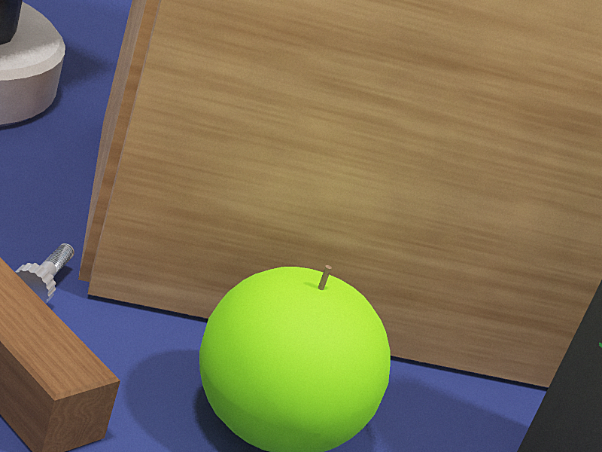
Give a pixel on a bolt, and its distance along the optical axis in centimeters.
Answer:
(45, 272), 51.5 centimeters

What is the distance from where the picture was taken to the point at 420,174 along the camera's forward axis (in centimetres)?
52.0

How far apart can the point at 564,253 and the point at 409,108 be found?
0.347ft

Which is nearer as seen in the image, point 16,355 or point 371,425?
point 16,355

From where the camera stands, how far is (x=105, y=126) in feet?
2.087

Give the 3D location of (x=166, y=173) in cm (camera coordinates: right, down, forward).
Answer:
(-5.7, -2.2, 51.0)

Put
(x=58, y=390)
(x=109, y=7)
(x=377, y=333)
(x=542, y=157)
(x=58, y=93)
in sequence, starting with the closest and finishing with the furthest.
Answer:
(x=58, y=390) → (x=377, y=333) → (x=542, y=157) → (x=58, y=93) → (x=109, y=7)

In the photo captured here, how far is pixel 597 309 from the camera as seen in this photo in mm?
490

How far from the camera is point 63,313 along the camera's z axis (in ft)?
1.722

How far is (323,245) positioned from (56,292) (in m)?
0.122

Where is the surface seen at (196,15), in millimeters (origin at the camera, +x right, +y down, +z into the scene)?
(-41, -84, 476)

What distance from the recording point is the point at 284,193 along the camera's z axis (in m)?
0.519

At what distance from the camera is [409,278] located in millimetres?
547

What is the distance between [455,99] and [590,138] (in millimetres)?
63

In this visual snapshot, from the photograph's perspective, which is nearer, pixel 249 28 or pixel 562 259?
pixel 249 28

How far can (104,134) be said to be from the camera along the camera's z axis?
63.3 centimetres

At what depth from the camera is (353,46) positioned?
0.488m

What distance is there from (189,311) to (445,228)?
4.81 inches
